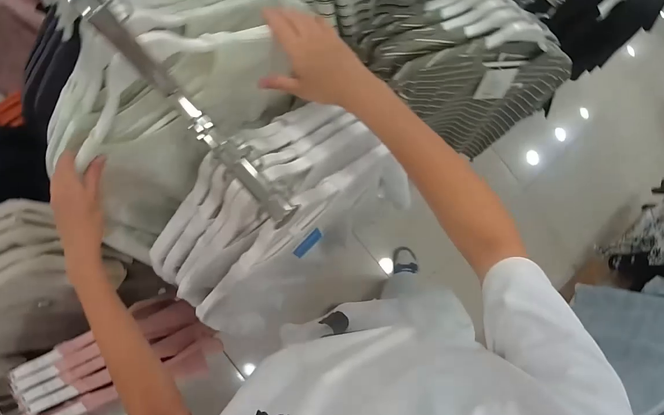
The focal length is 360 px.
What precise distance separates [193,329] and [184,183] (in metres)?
0.40

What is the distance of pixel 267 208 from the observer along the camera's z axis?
0.35 meters

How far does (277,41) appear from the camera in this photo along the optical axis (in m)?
0.42

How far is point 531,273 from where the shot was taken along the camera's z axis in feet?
1.00

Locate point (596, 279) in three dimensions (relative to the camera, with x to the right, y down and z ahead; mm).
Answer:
(1151, 277, 1222)

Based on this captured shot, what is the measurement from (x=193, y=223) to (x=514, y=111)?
841mm

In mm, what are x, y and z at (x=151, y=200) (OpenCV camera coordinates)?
(-308, -19, 560)

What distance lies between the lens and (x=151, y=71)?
0.32 metres

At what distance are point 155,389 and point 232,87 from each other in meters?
0.41

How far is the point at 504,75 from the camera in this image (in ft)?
2.19

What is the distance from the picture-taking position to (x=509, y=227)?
37.8 cm

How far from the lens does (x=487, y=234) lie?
386 millimetres

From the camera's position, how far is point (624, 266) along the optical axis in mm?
1031

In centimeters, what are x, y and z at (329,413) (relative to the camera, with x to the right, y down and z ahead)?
(-0.2, 17.9, 27.6)

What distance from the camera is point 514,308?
10.95 inches
